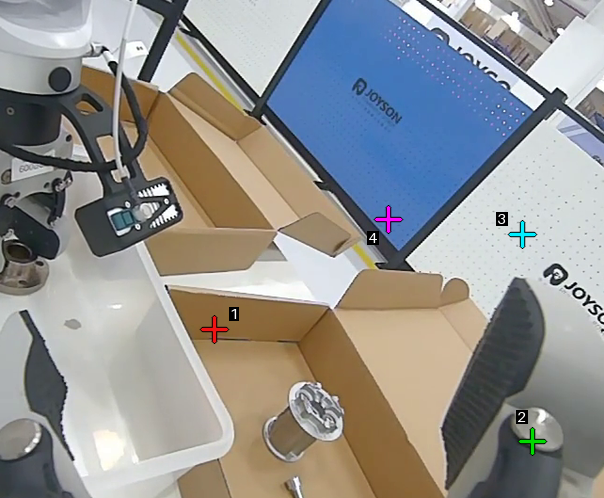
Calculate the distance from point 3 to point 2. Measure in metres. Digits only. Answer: 2.22
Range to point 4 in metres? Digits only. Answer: 2.70
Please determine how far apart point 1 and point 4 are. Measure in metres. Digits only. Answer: 2.35
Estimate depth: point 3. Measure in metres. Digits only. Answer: 2.07
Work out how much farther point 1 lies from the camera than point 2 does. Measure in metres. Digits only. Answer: 0.36
